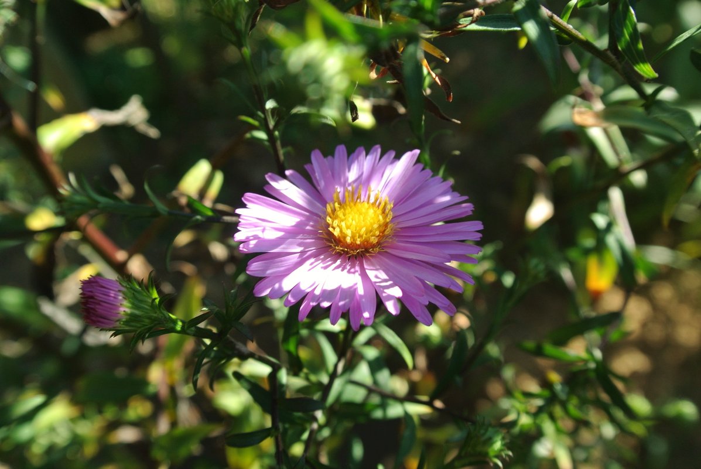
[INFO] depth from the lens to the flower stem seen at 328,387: 13.5 cm
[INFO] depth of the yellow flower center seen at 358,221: 13.1 cm
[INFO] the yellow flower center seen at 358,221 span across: 1.3 cm
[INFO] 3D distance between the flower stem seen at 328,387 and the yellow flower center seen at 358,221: 3.0 cm
